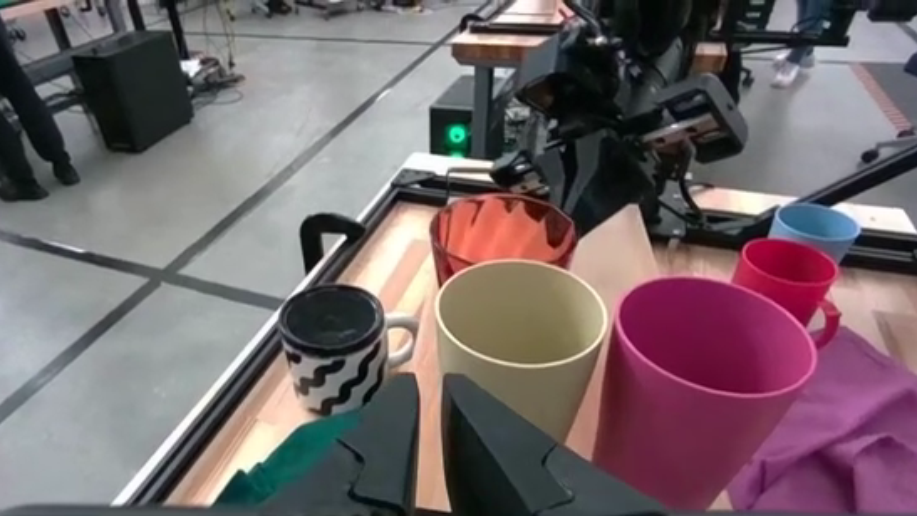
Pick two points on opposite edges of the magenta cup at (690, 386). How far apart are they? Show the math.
Physical size ≈ 7.3 cm
Endpoints: (612, 341), (770, 433)
Size in pixels = √((770 − 612)² + (433 − 341)²) = 183 px
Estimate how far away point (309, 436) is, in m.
0.463
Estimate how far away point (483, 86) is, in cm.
184.8
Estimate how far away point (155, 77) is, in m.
3.305
